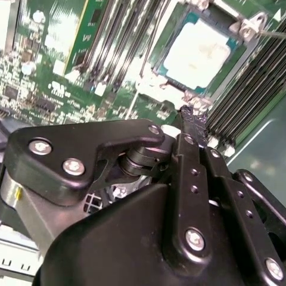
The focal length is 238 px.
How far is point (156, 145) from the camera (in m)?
0.12
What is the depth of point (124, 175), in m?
0.11
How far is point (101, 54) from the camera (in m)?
0.19
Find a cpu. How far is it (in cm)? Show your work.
Pixel: (195, 51)
Endpoints: (179, 81), (213, 30)
Apparent size = sqrt((213 - 179)^2 + (81 - 30)^2) = 61 px
Physical size ≈ 4.8 cm
Distance from the camera = focal length * physical size / apparent size = 238 * 4.8 / 61 = 18.7 cm
